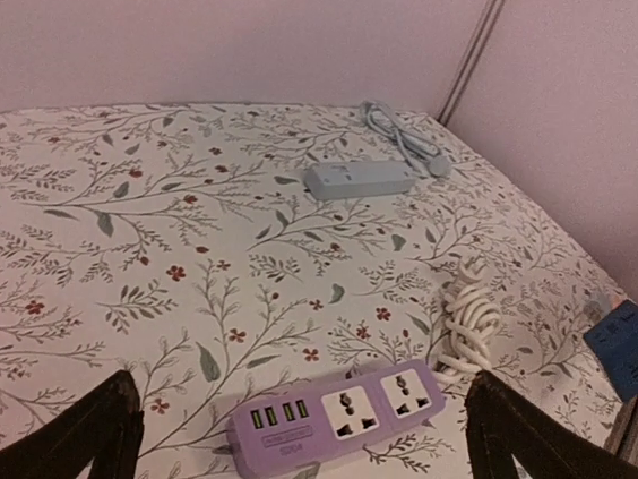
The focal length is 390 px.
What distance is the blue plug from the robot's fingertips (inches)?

~11.9 in

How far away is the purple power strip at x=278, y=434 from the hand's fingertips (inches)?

~5.9 in

